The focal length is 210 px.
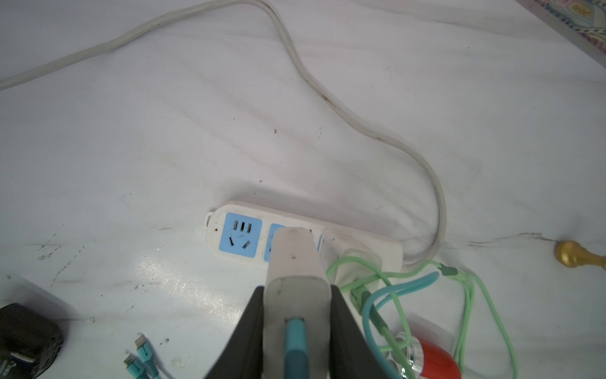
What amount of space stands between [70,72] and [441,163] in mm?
400

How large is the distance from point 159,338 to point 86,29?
0.298m

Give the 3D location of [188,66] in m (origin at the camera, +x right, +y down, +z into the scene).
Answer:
(-0.111, -0.111, 0.219)

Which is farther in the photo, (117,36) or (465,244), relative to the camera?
(465,244)

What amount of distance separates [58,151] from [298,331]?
28.1 centimetres

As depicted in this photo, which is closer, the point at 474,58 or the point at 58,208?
the point at 58,208

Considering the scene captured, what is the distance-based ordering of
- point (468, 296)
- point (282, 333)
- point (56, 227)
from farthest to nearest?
point (468, 296) → point (56, 227) → point (282, 333)

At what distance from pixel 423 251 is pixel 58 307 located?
1.246ft

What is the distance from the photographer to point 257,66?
0.739 ft

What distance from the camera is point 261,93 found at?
225 millimetres

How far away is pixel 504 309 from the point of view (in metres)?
0.248

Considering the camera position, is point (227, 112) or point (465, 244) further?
point (465, 244)

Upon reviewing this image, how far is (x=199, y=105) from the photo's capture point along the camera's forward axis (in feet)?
0.721

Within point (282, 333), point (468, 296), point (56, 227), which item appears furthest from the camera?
point (468, 296)

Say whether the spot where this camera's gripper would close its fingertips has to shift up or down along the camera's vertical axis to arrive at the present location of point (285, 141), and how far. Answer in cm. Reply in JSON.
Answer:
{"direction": "up", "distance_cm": 9.1}

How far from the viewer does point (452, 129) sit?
0.802 ft

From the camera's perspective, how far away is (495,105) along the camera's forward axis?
9.84 inches

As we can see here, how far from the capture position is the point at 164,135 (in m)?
0.216

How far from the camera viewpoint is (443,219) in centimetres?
24.2

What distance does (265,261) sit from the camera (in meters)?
0.195

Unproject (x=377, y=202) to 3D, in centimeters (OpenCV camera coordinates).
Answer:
(9.1, 2.1, 23.5)

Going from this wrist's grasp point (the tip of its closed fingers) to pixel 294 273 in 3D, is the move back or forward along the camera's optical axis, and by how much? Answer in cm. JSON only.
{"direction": "back", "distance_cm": 1.7}

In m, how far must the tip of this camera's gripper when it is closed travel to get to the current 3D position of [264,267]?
0.108

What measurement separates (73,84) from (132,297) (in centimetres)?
20.7

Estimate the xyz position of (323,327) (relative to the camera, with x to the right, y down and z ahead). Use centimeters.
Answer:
(1.0, 5.0, 7.8)

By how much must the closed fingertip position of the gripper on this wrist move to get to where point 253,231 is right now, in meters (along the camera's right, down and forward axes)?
(-0.040, -0.008, 0.100)

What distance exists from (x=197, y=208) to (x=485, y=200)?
12.80 inches
